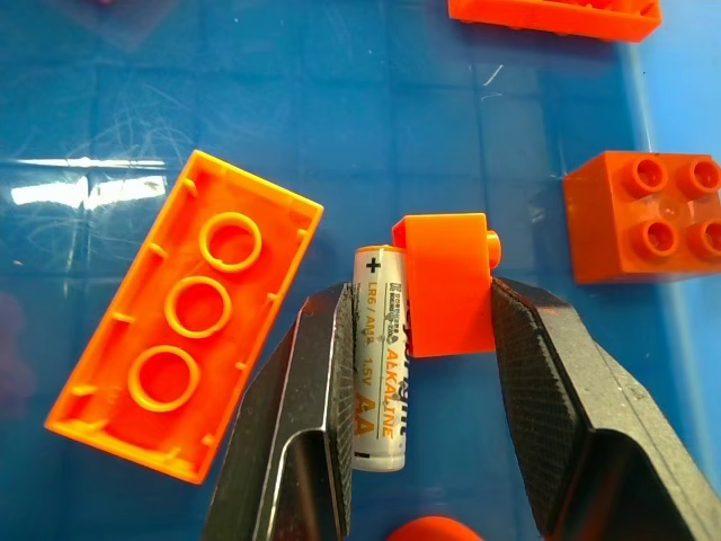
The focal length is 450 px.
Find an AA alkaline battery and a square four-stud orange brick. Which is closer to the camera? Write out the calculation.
AA alkaline battery: pixel (379, 361), depth: about 9.3 cm
Square four-stud orange brick: pixel (642, 215), depth: about 11.4 cm
Depths: 9.3 < 11.4
Closer to the camera: AA alkaline battery
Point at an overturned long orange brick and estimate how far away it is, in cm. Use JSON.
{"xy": [186, 329], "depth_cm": 9.6}
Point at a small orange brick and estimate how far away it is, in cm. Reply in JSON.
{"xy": [447, 284], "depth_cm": 9.8}
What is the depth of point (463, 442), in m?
0.110
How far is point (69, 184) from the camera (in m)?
0.111
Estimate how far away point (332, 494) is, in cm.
6.3
